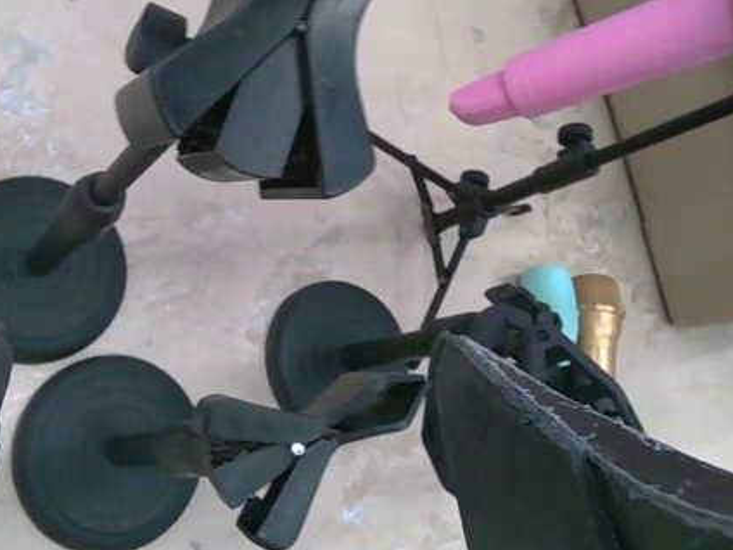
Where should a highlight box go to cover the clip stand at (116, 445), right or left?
left
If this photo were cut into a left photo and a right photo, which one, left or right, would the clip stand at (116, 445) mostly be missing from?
right
